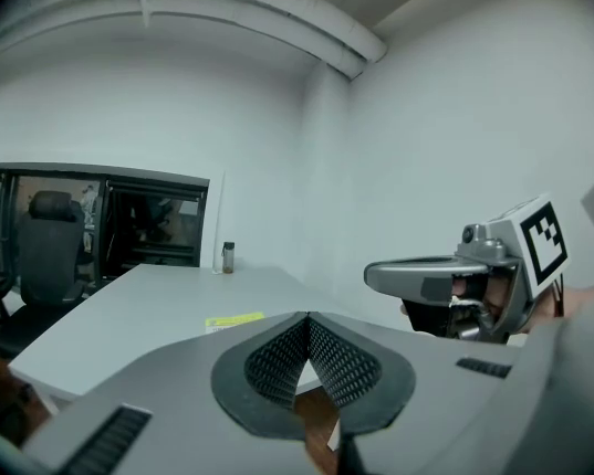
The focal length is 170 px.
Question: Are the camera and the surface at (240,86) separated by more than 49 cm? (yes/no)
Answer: Yes

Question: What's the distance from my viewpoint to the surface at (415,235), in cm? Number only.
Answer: 66.2

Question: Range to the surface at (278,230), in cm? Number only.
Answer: 130.5

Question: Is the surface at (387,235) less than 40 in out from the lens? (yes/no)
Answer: Yes

